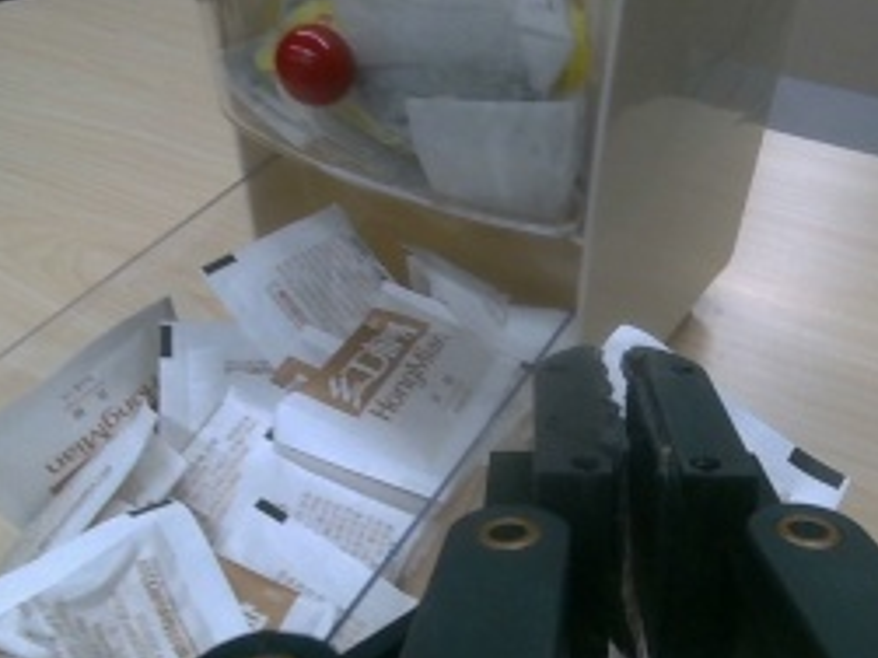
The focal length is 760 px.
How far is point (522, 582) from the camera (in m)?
0.064
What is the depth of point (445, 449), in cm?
19.5
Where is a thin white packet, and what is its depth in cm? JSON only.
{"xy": [33, 442], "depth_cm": 19.8}
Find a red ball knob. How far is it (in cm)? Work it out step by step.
Location: (313, 50)
Opposite edges: (278, 64), (355, 64)
Apparent size = 355 − 278 = 77 px
Real size ≈ 1.6 cm
Depth = focal length × real size ÷ apparent size = 760 × 1.6 ÷ 77 = 15.8 cm
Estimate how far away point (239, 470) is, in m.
0.193
